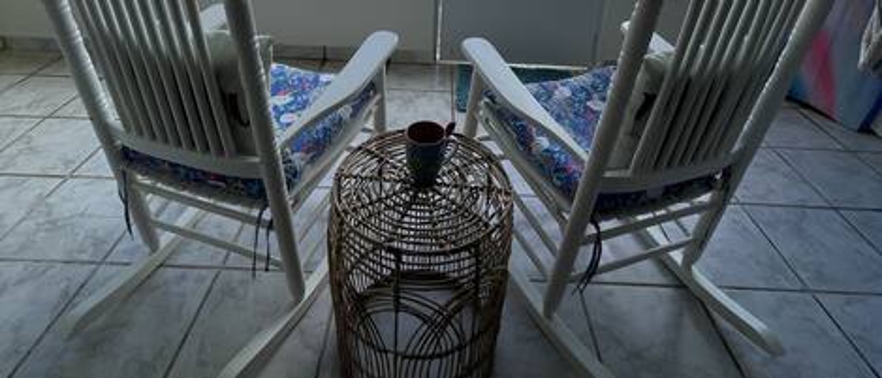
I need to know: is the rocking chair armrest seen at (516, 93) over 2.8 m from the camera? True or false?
false
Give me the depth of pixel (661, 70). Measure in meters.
about 1.11 m
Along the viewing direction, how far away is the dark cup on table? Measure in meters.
about 1.21 m
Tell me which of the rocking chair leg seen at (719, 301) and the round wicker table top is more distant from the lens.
the rocking chair leg
